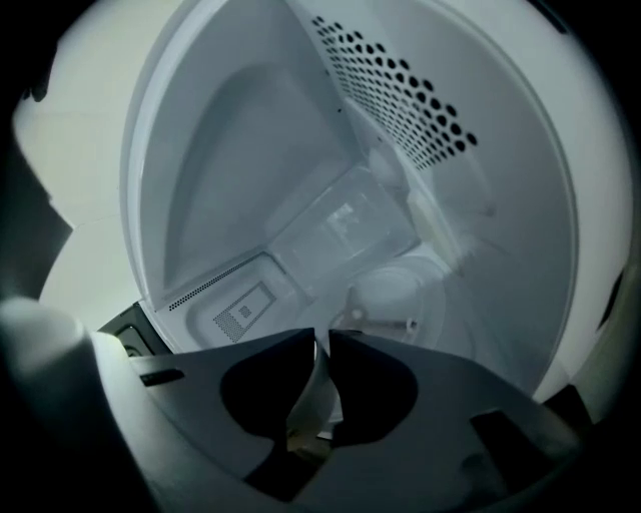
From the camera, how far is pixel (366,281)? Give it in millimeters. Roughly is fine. The camera is separated from pixel (366,281) by 243 mm.
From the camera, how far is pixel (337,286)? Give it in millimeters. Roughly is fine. The camera is separated from pixel (337,286) by 312 mm.
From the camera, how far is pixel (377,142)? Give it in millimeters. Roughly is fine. The camera is separated from pixel (377,142) by 75 mm.
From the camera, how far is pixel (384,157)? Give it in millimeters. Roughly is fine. The camera is separated from pixel (384,157) by 87 mm.
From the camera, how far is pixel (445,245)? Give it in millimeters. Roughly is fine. The camera is separated from pixel (445,245) by 80 mm.
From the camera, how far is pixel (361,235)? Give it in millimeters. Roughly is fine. The camera is separated from pixel (361,235) by 288 mm.
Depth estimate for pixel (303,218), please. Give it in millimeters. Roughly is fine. The distance between the lens and pixel (303,218) is 309 mm.
